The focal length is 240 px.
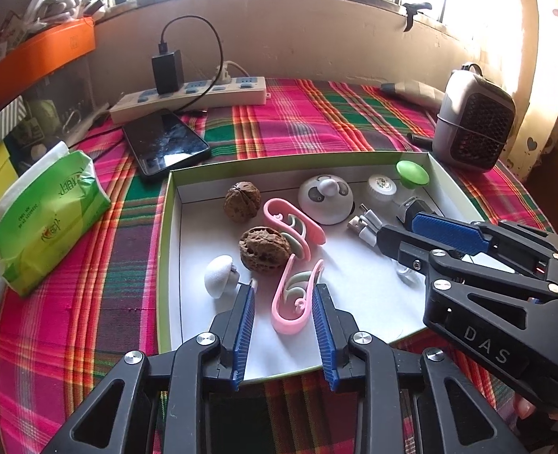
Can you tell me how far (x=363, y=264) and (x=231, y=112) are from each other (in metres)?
0.26

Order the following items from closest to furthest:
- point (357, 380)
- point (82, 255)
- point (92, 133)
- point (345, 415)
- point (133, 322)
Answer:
1. point (357, 380)
2. point (345, 415)
3. point (133, 322)
4. point (82, 255)
5. point (92, 133)

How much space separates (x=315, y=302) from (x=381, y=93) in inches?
18.98

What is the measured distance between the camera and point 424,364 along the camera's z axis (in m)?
0.06

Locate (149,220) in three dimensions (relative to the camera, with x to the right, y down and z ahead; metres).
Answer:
(-0.106, -0.005, 0.180)

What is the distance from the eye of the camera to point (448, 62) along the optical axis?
40.6 centimetres

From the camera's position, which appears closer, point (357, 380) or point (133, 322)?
point (357, 380)

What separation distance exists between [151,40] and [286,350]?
0.54 metres

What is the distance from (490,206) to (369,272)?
0.22 meters

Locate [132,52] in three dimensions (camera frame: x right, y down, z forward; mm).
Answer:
(-294, -347, 328)

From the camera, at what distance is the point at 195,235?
0.17 m

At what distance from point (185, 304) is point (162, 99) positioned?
1.005 ft

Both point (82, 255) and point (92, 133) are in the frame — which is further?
point (92, 133)

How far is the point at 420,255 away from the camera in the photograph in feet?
0.34

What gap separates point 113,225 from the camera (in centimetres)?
17.5

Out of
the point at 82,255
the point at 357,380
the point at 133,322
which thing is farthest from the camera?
the point at 82,255

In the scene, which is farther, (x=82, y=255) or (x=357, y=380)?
(x=82, y=255)

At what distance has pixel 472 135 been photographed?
0.21 m

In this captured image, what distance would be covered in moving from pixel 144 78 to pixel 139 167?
0.33 metres

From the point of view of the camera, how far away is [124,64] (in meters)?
0.34

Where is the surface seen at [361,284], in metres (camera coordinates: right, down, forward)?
(0.055, 0.038, 0.153)

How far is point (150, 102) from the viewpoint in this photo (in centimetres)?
29.2

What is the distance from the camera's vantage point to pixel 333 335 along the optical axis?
0.258 feet
